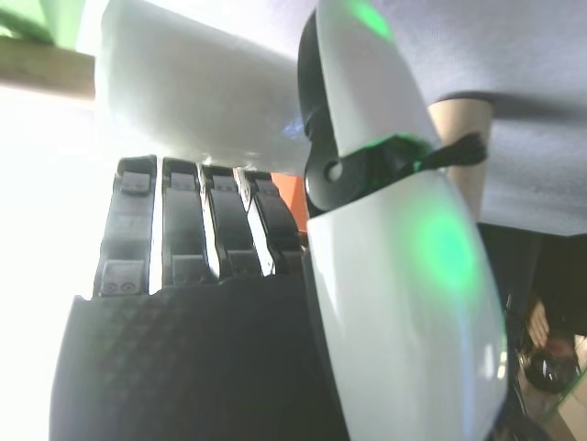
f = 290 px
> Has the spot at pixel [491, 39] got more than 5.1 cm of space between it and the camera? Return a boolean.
true
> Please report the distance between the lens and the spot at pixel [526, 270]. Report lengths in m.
Maybe 0.85 m.
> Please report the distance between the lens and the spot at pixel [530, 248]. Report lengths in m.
It's 0.85 m away.
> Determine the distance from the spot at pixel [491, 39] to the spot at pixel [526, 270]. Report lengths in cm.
Around 97 cm.
